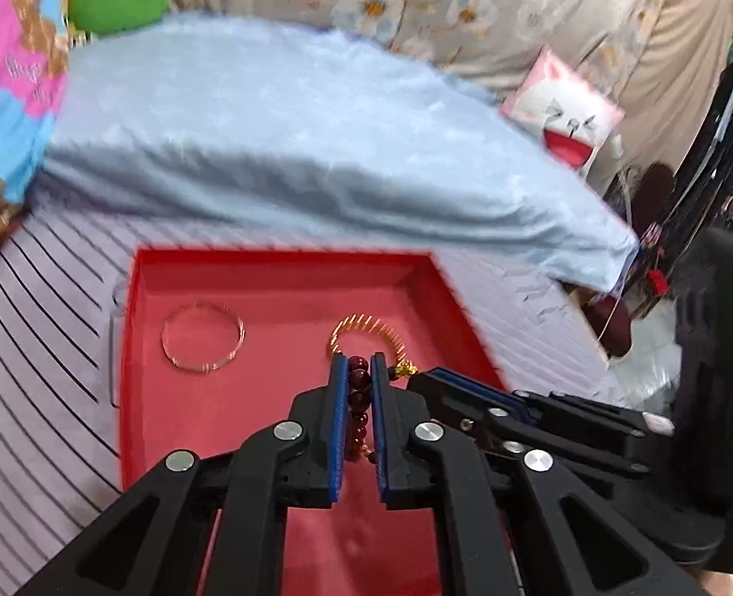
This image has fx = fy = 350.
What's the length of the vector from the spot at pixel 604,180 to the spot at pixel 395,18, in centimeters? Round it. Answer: About 103 cm
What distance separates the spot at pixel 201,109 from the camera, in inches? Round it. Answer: About 15 in
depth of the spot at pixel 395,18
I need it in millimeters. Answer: About 855 mm
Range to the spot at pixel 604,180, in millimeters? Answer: About 1158 mm
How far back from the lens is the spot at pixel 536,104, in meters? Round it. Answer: About 0.92 m
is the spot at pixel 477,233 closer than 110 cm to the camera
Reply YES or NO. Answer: YES
